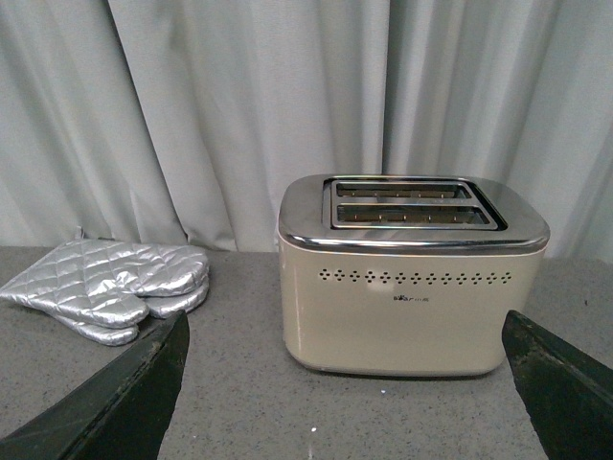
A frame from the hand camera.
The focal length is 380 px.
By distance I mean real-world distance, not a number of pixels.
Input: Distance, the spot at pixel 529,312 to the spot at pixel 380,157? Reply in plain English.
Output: Somewhere around 28.8 centimeters.
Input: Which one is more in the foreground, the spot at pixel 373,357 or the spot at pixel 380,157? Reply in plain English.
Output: Should be the spot at pixel 373,357.
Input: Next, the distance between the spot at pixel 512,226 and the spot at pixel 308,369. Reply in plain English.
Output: Estimated: 25.5 centimeters.
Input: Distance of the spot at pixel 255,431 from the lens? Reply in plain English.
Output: The depth is 36.3 centimeters.
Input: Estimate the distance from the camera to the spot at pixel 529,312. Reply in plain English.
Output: I'd estimate 49.8 centimeters.
